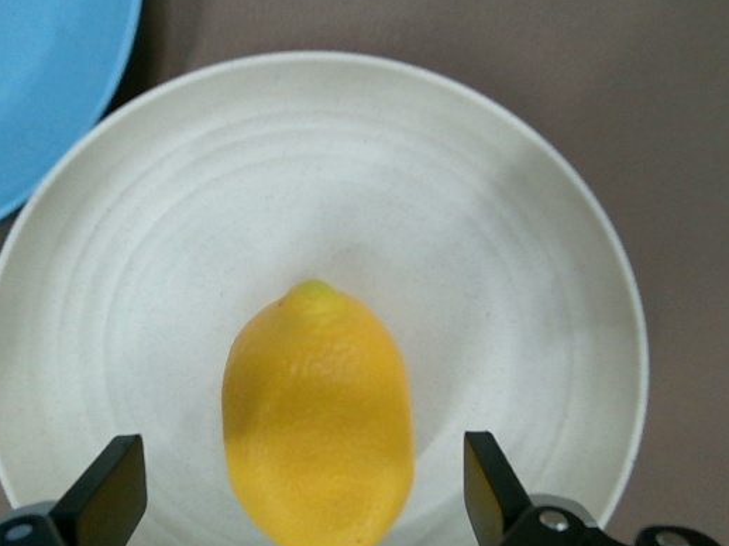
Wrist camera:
Could you tell me the side and height adjustment to line the gripper up with the lemon near (319, 446), in mm?
4 mm right, 1 mm down

